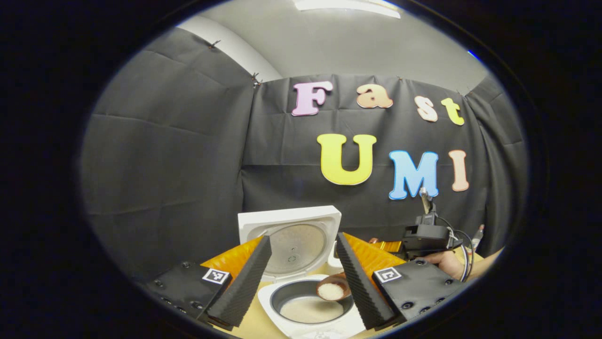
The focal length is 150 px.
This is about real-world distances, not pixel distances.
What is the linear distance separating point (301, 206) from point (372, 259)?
82.1 centimetres

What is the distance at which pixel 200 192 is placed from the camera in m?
0.681

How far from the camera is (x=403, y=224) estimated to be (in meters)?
0.725

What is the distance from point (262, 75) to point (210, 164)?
6.590 ft

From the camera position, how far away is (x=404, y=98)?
31.40 inches

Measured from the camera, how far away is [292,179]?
925 mm

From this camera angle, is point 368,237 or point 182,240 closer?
point 182,240

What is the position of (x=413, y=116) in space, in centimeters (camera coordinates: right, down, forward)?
(79.6, -44.3, 77.6)

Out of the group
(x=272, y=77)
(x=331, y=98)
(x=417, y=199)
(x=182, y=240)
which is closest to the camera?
(x=182, y=240)

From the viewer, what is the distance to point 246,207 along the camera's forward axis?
93.3 centimetres

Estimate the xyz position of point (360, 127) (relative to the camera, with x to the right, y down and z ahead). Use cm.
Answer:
(38.9, -32.2, 88.0)

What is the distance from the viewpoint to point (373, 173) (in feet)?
2.714

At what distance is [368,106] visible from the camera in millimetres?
880

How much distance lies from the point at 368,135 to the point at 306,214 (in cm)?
77.4

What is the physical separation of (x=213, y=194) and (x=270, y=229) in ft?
2.201

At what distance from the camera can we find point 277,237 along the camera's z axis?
275 mm

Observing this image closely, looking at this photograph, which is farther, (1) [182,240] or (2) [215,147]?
(2) [215,147]
